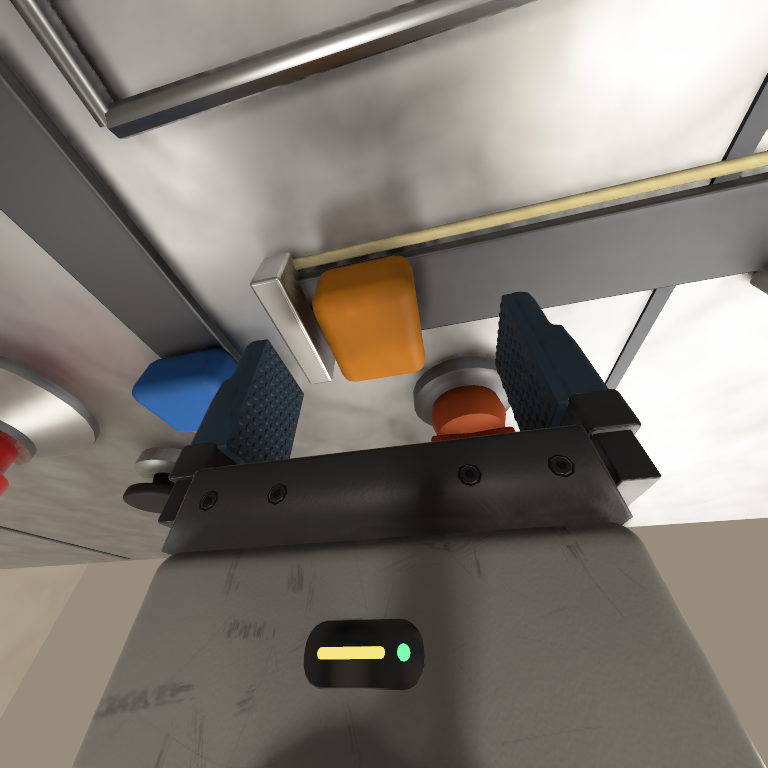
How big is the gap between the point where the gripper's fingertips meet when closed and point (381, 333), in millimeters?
17

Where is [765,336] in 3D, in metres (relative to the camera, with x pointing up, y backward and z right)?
(0.033, -0.204, 0.266)

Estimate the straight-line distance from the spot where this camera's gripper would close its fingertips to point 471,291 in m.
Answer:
0.071

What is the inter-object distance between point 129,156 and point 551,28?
6.70 inches

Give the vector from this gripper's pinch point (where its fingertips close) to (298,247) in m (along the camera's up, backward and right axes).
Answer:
(0.058, -0.024, -0.047)

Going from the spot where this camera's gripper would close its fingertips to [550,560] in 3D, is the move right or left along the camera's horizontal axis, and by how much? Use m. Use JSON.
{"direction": "right", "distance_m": 0.026}

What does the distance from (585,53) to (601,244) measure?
7.4 cm

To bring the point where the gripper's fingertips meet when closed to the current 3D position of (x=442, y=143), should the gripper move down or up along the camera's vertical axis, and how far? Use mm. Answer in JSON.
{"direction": "up", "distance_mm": 87}

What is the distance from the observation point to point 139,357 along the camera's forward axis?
21.2cm

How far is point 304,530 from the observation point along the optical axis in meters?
0.060

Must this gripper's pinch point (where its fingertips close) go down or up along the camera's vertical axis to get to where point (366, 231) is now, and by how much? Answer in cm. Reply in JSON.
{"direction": "up", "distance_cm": 6.3}

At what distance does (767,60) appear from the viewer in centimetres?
10.6

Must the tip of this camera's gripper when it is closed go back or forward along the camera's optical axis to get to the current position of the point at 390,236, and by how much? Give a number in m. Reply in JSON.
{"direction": "forward", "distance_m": 0.020}

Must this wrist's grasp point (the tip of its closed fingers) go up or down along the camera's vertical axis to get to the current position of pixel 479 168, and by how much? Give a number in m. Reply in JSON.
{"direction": "up", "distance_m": 0.081}

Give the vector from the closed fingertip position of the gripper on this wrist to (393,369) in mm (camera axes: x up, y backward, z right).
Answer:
(-6, -32, 4)

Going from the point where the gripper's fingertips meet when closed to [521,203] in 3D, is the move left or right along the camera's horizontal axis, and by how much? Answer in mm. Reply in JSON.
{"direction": "right", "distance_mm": 65}

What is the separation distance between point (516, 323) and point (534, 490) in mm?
60

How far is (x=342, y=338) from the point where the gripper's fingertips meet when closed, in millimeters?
28

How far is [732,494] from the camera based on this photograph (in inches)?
16.77

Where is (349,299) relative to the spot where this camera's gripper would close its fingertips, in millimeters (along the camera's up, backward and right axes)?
(24, -1, -17)
